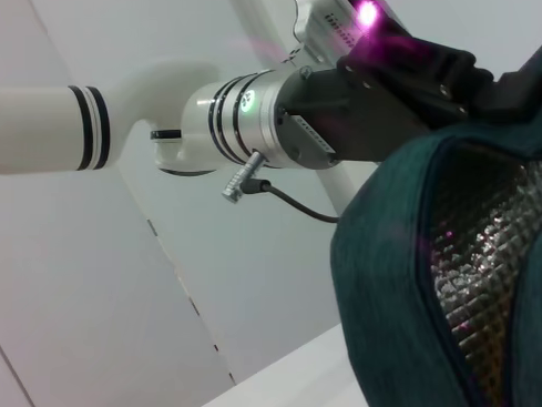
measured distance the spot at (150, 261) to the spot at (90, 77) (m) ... 0.38
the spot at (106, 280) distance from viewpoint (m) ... 1.35
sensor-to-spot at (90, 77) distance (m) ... 1.33
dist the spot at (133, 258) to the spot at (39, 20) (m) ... 0.49
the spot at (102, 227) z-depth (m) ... 1.34
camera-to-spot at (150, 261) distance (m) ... 1.35
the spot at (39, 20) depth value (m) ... 1.32
